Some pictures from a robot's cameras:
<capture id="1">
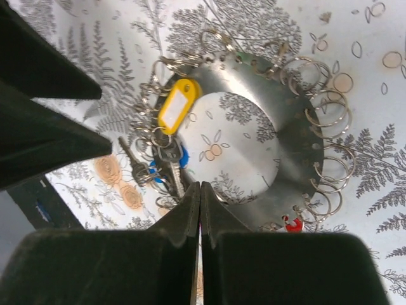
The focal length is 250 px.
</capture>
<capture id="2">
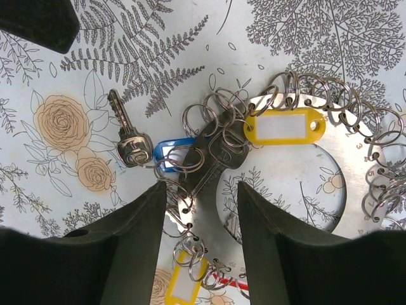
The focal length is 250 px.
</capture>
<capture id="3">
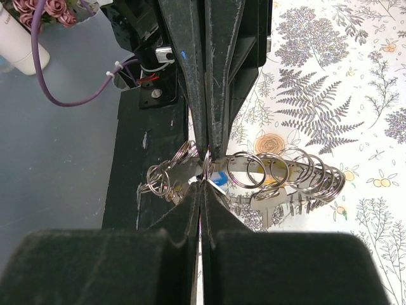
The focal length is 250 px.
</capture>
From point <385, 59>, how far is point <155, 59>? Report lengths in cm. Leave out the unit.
34.8

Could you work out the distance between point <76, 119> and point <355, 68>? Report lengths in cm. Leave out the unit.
47.2

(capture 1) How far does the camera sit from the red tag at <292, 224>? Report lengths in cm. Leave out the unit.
18.2

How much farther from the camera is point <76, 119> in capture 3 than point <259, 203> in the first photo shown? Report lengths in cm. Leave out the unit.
27.7

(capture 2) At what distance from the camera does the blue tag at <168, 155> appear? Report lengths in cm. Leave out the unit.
17.0

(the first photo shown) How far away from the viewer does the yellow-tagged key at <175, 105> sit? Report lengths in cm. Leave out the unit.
19.6

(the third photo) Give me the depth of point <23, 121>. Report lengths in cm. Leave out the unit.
51.1

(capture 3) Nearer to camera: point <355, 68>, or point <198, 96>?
point <198, 96>

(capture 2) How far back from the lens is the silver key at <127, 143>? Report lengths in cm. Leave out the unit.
17.0

